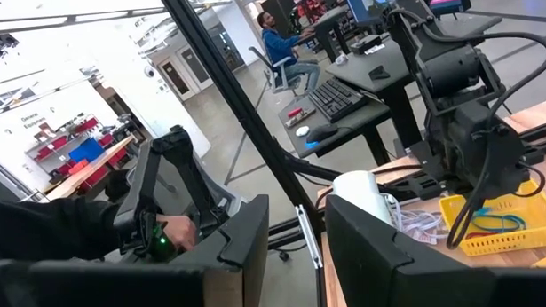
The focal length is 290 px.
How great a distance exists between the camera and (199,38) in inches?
21.62

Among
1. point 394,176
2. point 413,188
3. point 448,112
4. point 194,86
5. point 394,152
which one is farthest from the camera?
point 194,86

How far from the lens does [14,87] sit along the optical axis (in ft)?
13.129

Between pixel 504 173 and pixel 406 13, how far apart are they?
0.286 metres

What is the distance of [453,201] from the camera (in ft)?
1.868

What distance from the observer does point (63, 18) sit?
10.628 ft

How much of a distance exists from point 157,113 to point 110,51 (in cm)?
99.9

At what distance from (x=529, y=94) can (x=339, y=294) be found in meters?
2.351

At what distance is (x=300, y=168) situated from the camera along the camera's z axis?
26.66 inches

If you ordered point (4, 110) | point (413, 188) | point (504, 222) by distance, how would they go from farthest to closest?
point (4, 110), point (504, 222), point (413, 188)

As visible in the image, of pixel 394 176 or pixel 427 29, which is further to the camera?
pixel 394 176

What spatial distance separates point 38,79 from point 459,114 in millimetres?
5353

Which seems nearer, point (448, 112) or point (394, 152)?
point (448, 112)

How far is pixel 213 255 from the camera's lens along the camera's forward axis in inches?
2.44

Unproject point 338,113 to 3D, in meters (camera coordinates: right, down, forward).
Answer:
(0.250, -0.153, 1.103)

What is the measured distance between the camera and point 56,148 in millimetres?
4258

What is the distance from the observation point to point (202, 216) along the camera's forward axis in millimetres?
800

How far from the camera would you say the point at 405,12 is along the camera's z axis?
0.471 m

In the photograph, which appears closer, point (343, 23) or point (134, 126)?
point (343, 23)

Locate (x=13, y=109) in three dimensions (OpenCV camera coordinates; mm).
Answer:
(-3673, -621, 4011)

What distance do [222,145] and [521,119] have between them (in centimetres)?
434.0

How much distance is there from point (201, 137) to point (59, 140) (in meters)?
2.088

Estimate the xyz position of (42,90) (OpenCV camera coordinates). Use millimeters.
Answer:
(-3403, -921, 4179)
